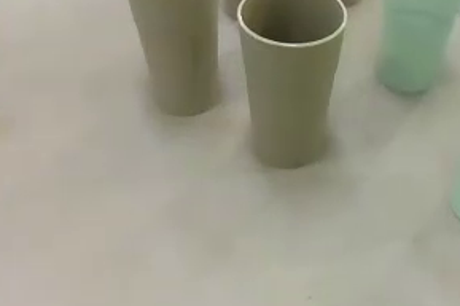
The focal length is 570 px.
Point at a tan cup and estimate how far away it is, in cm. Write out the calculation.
Location: (179, 77)
Endpoints: (139, 31), (217, 31)
Span in the image = 217 - 139 = 78 px
True span: about 7.2 cm
Depth = focal length * true span / span in the image = 570 * 7.2 / 78 = 52.6 cm
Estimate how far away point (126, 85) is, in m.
0.617
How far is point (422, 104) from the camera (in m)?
0.609
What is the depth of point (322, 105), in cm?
49.4
